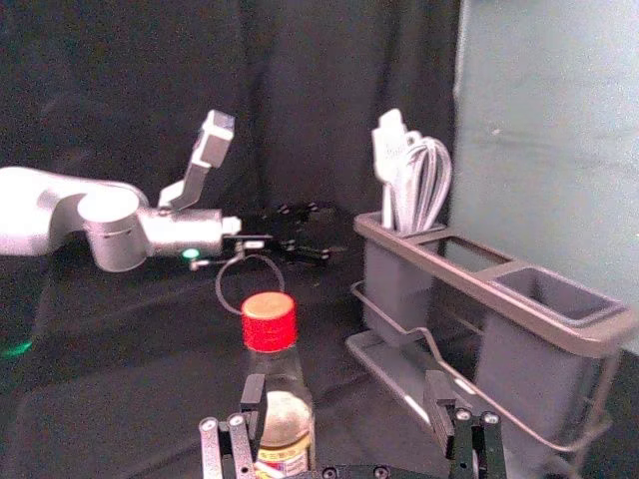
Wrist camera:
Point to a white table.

I can't find the white table in this picture.

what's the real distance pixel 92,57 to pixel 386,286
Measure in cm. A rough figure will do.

Around 68 centimetres

